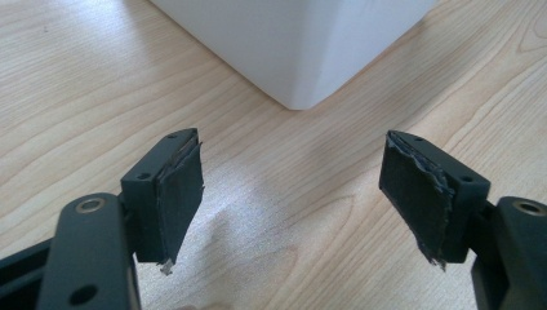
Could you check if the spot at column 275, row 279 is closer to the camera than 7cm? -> No
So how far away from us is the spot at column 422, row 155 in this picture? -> 8.3cm
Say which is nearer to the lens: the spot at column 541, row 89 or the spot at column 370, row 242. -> The spot at column 370, row 242
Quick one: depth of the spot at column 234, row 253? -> 12.4cm
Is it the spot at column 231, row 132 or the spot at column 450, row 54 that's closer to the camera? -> The spot at column 231, row 132
